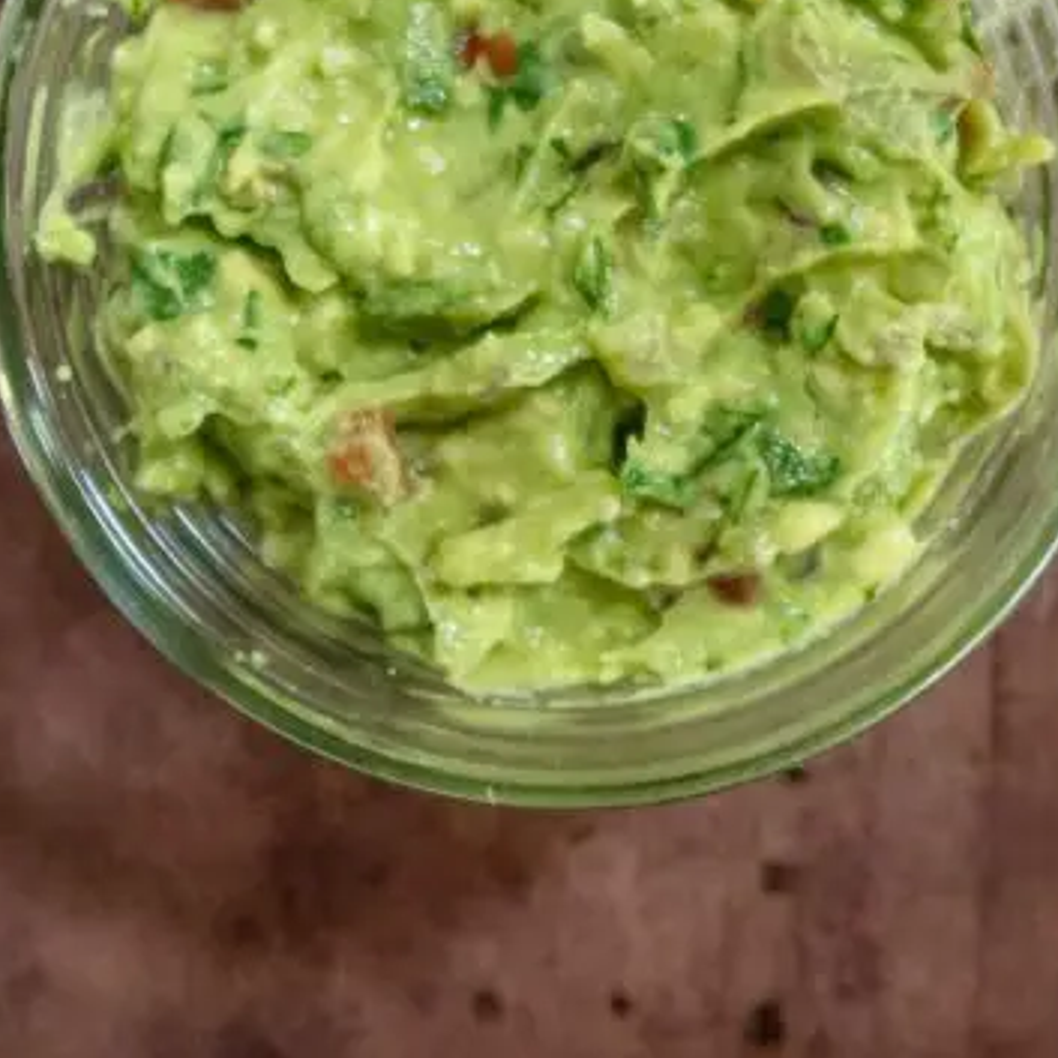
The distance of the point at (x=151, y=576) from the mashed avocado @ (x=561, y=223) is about seven centimetres.
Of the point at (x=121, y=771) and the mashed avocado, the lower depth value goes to the mashed avocado.
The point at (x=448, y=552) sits thirty-six centimetres from the camera.
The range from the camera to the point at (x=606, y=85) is thirty-six centimetres.
